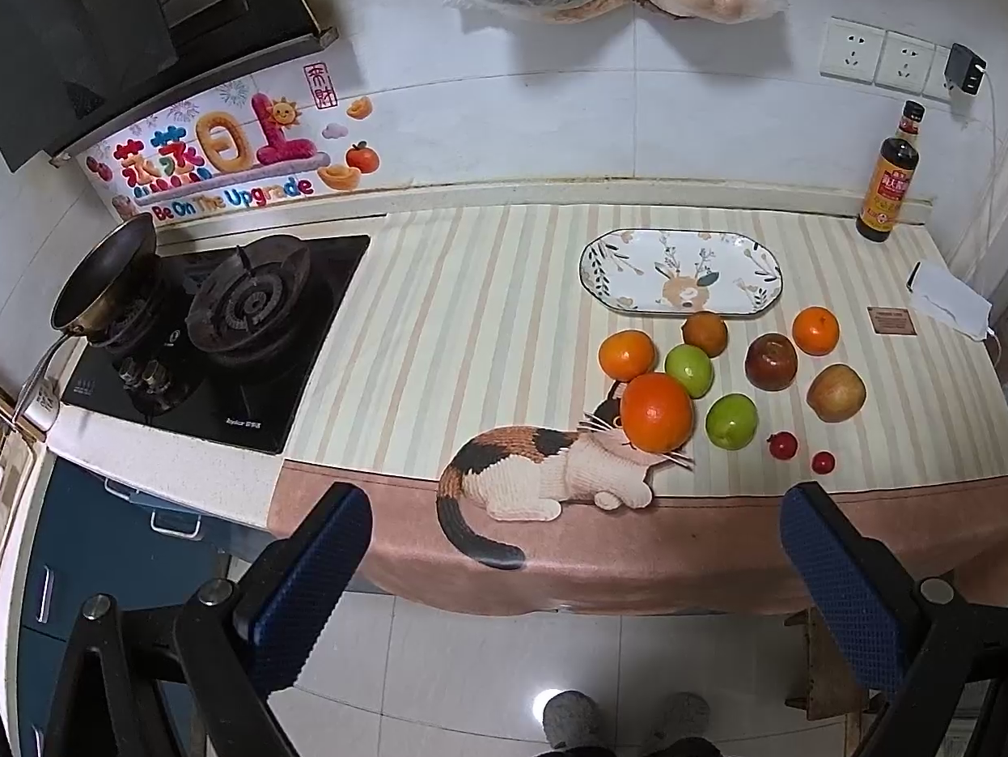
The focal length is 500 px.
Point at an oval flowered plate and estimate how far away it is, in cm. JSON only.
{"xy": [636, 270], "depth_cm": 68.7}
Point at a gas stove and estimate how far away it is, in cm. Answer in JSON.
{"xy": [213, 346], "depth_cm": 62.1}
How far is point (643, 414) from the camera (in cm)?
49.7
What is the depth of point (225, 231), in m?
0.849
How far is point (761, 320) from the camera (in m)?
0.630
